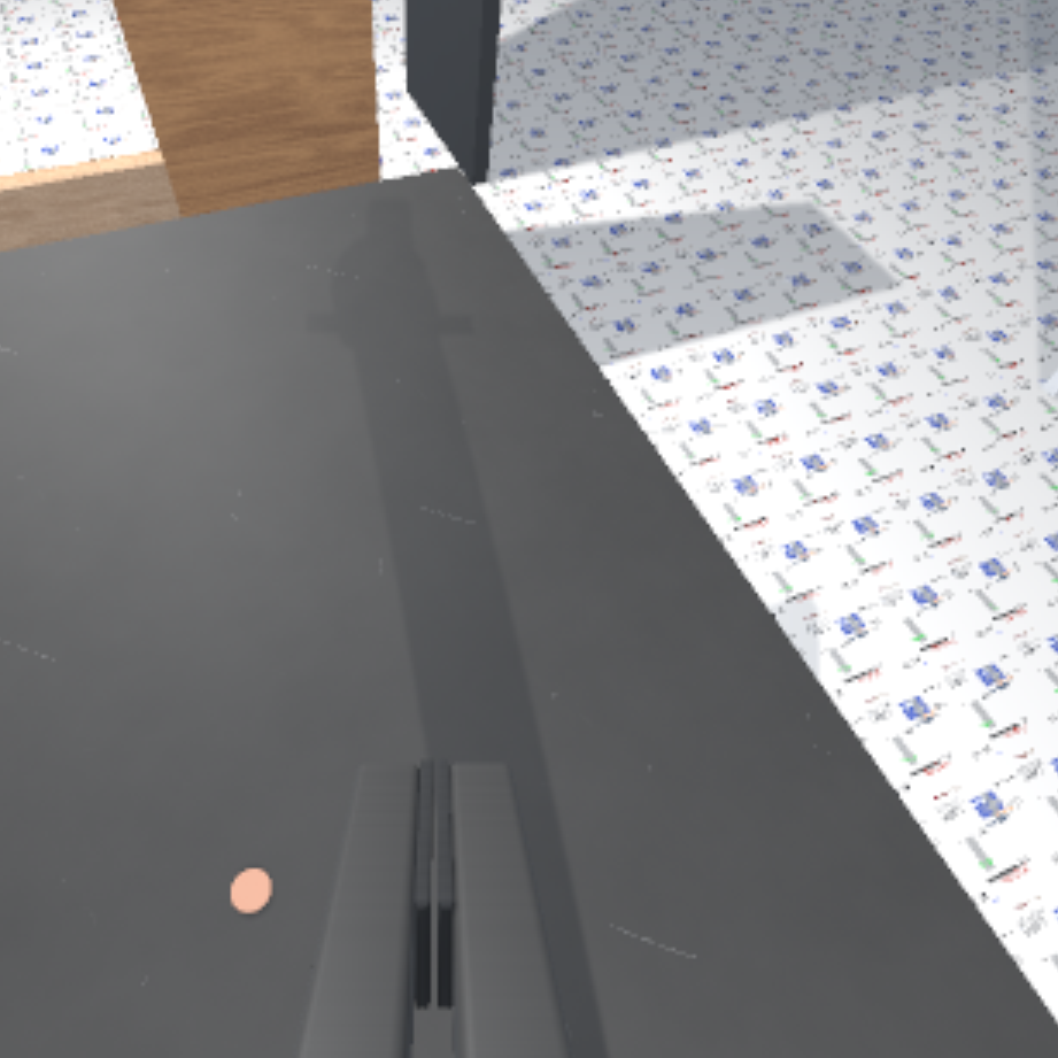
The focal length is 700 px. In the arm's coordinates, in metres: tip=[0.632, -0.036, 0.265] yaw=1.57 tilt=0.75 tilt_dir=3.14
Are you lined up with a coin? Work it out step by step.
Coin: pixel (249, 890)
Where the gripper would land if lowered vertically: (428, 927)
Error right in the picture: about -0.096 m
Error up in the picture: about 0.018 m
Picture right, in the arm's axes = (cos(yaw), sin(yaw)) = (cos(1.57), sin(1.57)) = (0.001, 1.000)
Picture up, in the arm's axes = (-sin(yaw), cos(yaw)) = (-1.000, 0.001)
Move = error right * picture right + error up * picture up = -0.096 * (0.001, 1.000) + 0.018 * (-1.000, 0.001) = (-0.018, -0.096) m
New position = tip + move = (0.632, -0.036) + (-0.018, -0.096) = (0.614, -0.132) m
Distance to move = sqrt((-0.018)^2 + (-0.096)^2) = 0.098 m
Lined up (within 0.02 m)? 0.098 >= 0.02, so no
